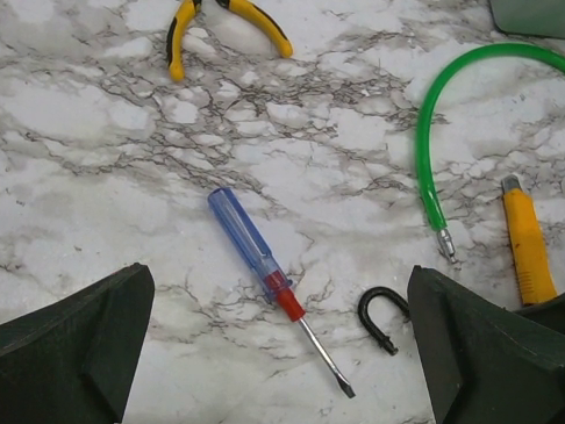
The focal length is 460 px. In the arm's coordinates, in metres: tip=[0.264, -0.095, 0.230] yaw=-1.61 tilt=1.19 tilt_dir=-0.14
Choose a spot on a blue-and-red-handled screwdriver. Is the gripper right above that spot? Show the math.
Blue-and-red-handled screwdriver: pixel (254, 250)
Going straight down, the gripper lands at: (219, 328)
Offset right in the image ~ 0.022 m
Offset up in the image ~ 0.058 m
Image right, in the arm's axes = (cos(yaw), sin(yaw)) = (cos(-1.61), sin(-1.61)) = (-0.039, -0.999)
Image up, in the arm's axes = (-sin(yaw), cos(yaw)) = (0.999, -0.039)
Move = offset right * image right + offset up * image up = 0.022 * (-0.039, -0.999) + 0.058 * (0.999, -0.039) = (0.057, -0.024) m
Goal = tip + move = (0.264, -0.095) + (0.057, -0.024) = (0.321, -0.119) m
Distance to move = sqrt(0.057**2 + (-0.024)**2) = 0.062 m
Lined up (within 0.02 m)? 0.062 >= 0.02, so no
